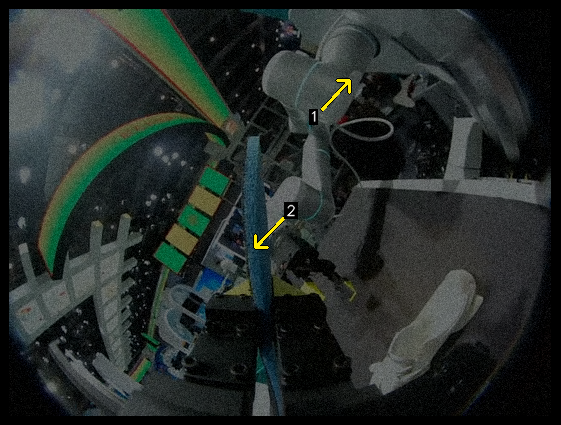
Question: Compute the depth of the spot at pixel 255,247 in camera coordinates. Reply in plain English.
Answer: It's about 3.2 inches away.

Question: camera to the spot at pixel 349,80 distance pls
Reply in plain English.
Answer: 10.0 inches.

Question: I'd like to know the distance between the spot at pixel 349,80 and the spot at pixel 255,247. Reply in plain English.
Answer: About 13.9 inches.

